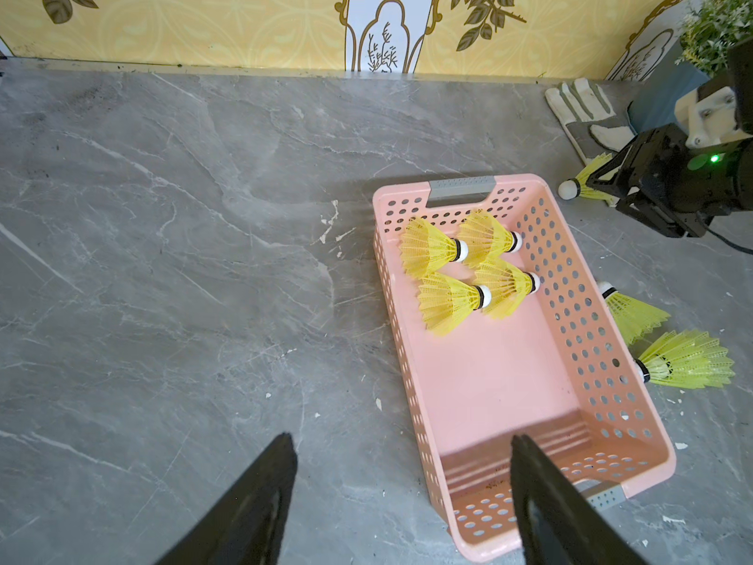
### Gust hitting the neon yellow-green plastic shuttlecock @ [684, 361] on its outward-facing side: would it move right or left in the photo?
left

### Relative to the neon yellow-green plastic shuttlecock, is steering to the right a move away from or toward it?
toward

